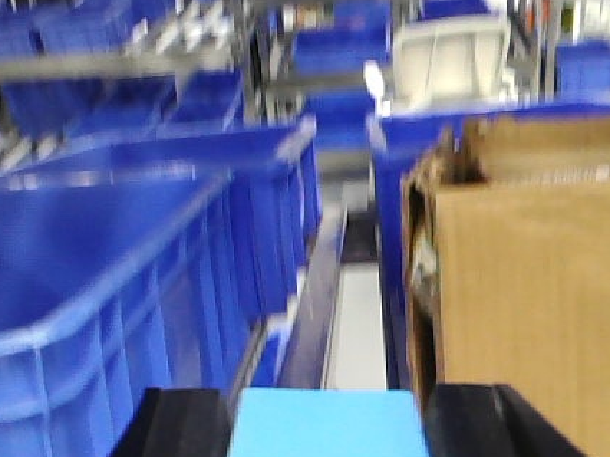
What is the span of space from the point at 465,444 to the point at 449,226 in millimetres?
253

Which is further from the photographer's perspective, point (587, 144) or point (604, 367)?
point (587, 144)

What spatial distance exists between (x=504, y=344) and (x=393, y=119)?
0.57 m

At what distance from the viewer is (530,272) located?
0.34 meters

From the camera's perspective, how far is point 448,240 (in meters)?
0.34

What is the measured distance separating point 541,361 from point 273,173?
357 millimetres

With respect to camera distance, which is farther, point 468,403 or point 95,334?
point 95,334

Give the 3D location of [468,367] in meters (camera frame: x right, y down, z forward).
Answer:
(0.083, 0.070, 0.357)

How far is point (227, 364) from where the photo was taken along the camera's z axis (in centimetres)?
58.5

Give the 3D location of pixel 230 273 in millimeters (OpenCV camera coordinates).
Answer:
(-63, 39, 606)

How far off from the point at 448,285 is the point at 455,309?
0.043 feet

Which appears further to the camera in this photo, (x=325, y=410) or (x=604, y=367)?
(x=604, y=367)

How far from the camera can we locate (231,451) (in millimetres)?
95

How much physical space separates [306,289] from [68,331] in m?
0.45

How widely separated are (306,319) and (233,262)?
3.26 inches

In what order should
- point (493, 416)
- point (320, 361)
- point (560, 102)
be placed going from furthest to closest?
point (560, 102)
point (320, 361)
point (493, 416)

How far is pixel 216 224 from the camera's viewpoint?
559mm

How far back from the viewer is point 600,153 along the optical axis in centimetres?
58.0

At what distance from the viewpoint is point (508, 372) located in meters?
0.35

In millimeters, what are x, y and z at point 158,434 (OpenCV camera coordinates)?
(-19, 27, 94)

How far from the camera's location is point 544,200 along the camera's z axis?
1.090 ft

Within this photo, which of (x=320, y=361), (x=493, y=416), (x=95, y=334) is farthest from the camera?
(x=320, y=361)

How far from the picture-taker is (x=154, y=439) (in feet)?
0.31
